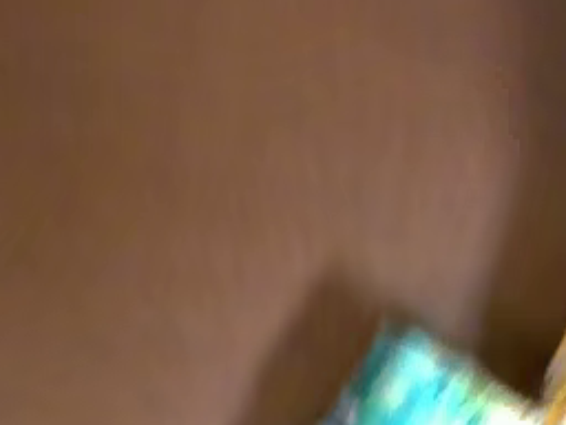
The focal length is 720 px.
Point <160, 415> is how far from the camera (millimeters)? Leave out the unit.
232

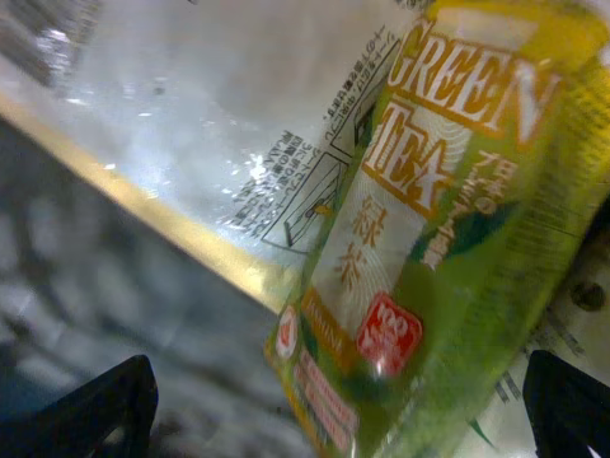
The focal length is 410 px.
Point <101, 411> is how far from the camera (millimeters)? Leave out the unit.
80

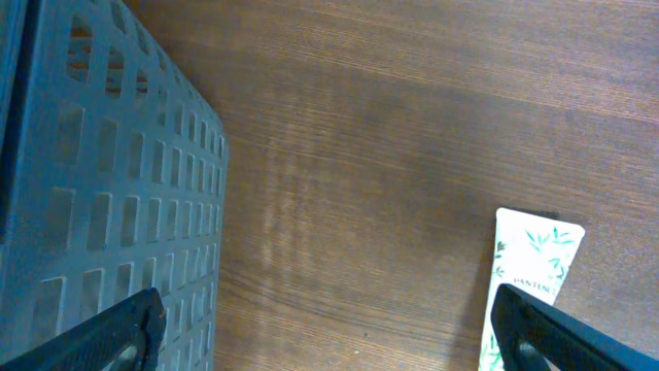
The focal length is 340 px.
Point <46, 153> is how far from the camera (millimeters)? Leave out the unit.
122

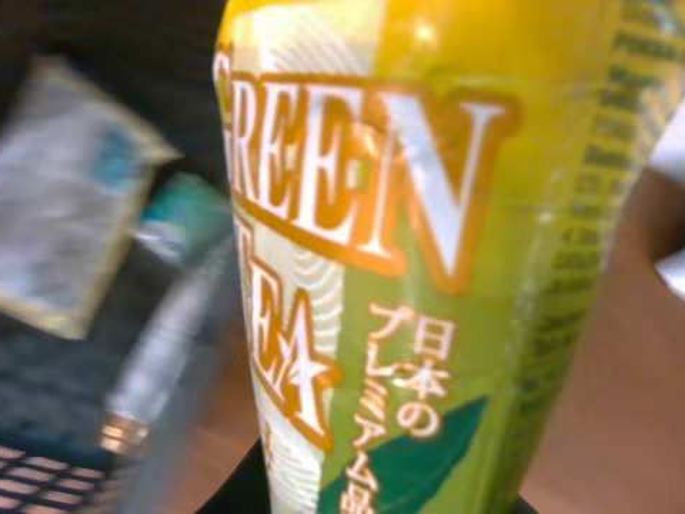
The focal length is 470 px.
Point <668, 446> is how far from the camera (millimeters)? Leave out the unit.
517

